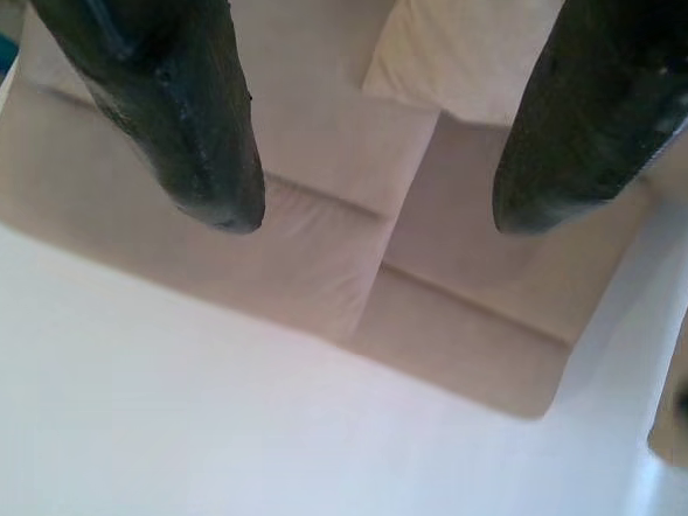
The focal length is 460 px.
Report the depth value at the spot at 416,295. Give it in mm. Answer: Looks like 900mm.
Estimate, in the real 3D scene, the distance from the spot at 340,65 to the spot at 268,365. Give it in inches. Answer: Just about 23.1in.
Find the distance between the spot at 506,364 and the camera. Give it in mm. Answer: Estimated at 916mm.
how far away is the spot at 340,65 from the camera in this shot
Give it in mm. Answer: 583mm from the camera.
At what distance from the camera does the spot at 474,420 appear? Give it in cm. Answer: The camera is 96.7cm from the spot at 474,420.
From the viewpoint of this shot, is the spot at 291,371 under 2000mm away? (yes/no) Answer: yes
